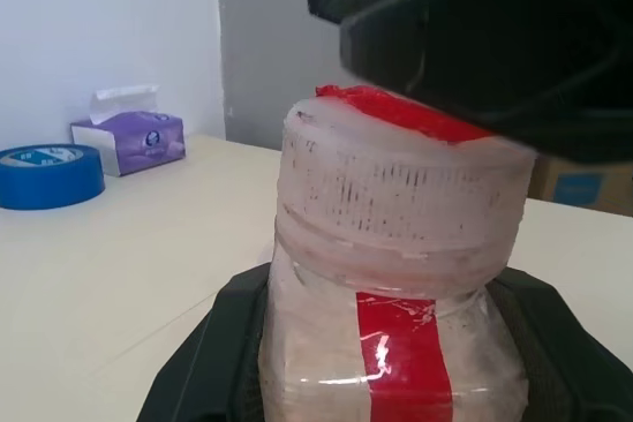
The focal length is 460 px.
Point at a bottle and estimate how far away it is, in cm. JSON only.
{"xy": [394, 382], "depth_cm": 6.2}
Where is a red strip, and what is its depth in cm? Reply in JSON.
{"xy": [399, 336], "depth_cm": 6.6}
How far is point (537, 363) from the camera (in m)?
0.064
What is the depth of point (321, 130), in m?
0.061
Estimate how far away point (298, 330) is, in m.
0.067
